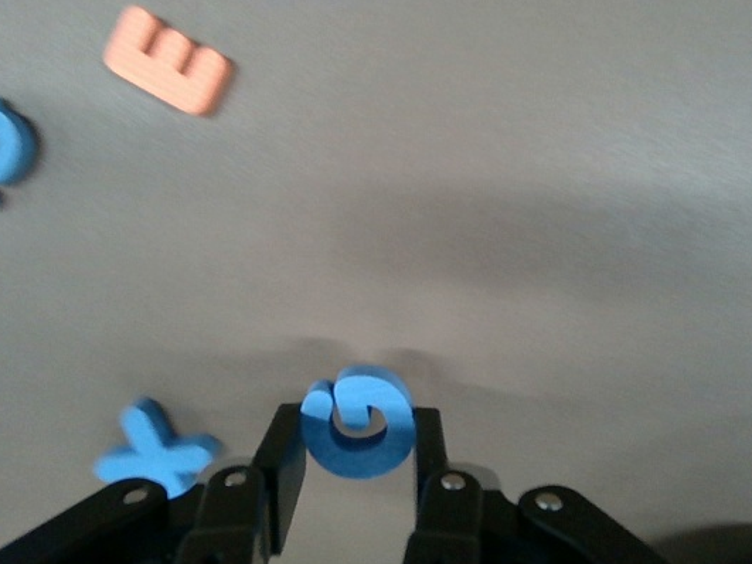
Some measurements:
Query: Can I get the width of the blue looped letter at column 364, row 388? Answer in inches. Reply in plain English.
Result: In reality, the blue looped letter at column 364, row 388 is 1.2 inches wide.
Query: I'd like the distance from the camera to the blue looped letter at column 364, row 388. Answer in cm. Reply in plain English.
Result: The blue looped letter at column 364, row 388 is at a depth of 14.4 centimeters.
